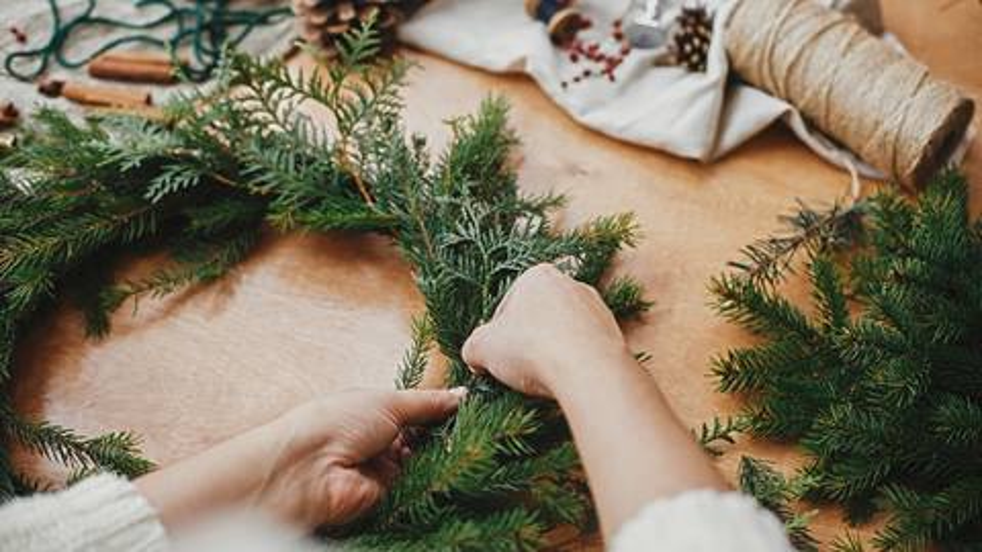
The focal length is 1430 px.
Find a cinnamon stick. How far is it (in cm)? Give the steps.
Pixel: (97, 95)
Endpoints: (37, 86), (152, 101)
Apparent size = √((152 - 37)² + (101 - 86)²) = 116 px
True size ≈ 8.5 cm
Distance from the camera = focal length × true size / apparent size = 1430 × 8.5 / 116 = 104.8 cm
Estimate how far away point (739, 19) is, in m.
1.012
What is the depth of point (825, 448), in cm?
80.0
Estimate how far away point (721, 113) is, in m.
1.016
